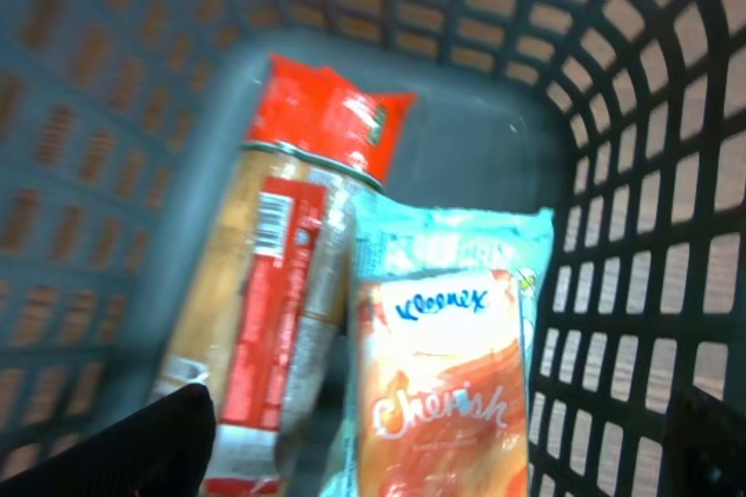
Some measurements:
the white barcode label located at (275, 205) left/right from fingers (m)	left 0.082
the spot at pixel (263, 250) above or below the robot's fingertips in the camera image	above
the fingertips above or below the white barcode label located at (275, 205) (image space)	below
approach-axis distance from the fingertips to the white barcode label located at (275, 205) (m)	0.150
